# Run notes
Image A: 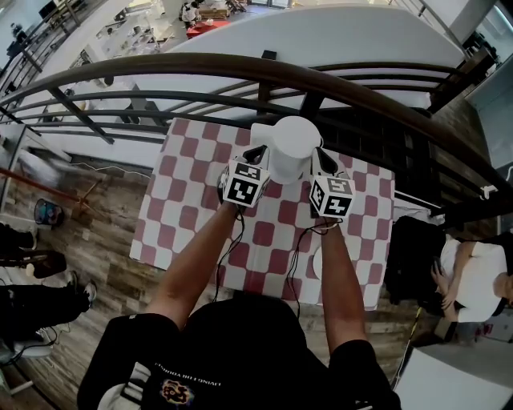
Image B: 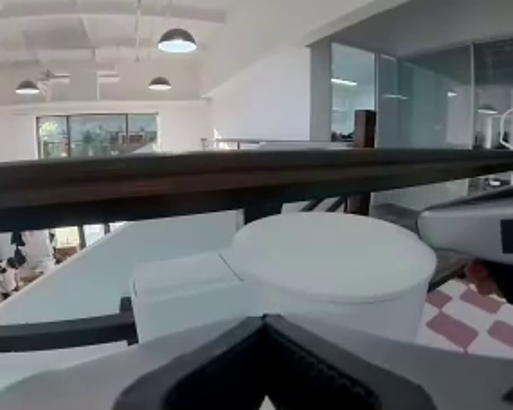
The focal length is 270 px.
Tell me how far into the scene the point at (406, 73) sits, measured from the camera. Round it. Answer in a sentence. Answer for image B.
The depth of the point at (406, 73) is 3.7 m.
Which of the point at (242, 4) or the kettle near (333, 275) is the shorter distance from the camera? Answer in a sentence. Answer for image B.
Looking at the point at (242, 4) and the kettle near (333, 275), what sits nearer the lens is the kettle near (333, 275).
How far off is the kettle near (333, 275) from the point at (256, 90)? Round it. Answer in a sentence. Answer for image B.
A string stretched from the point at (256, 90) to the kettle near (333, 275) would measure 4.6 m.
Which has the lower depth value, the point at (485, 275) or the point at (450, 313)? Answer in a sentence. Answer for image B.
Comparing how far the point at (485, 275) and the point at (450, 313) are from the camera, the nearer is the point at (485, 275).
